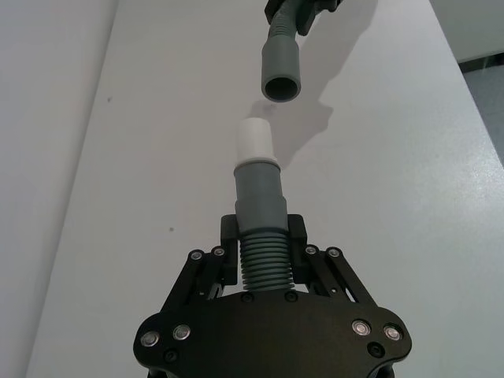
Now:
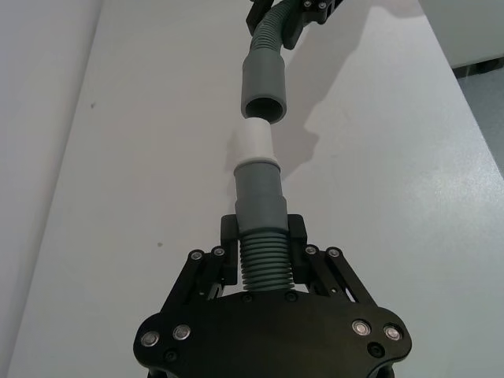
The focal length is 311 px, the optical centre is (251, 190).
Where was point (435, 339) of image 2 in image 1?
[429, 316]
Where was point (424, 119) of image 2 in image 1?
[426, 109]
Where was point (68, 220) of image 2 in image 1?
[88, 206]
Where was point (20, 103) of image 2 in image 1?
[44, 99]
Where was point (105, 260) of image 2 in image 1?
[121, 243]
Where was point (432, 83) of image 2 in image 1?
[436, 74]
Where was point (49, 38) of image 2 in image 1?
[69, 38]
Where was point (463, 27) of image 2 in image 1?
[479, 17]
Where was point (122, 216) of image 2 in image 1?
[137, 203]
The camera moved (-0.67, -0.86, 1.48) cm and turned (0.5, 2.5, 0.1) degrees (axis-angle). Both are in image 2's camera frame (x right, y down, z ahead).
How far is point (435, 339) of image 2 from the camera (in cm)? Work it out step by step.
Same point in image 1: (429, 316)
Lens distortion: small
Without the rotation = (429, 316) rotated by (-0.5, -2.5, -0.1) degrees = (412, 316)
Parallax in x = 412 − 435 = -23 px
Pixels from centre = 412 − 251 = 161 px
Depth = (focal length × move right − pixels from centre × move ahead) / parallax = (311 × (-0.67) − 161 × 1.48) / (-23) = (-208.37 − 238.28) / (-23) = -446.65 / (-23) = 19.4 cm
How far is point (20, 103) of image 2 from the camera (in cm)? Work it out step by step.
Same point in image 1: (44, 99)
Lens distortion: small
Without the rotation = (44, 99) rotated by (-0.5, -2.5, -0.1) degrees = (24, 100)
Parallax in x = 24 − 20 = 4 px, too small to triangulate
Depth ≈ 34.3 cm
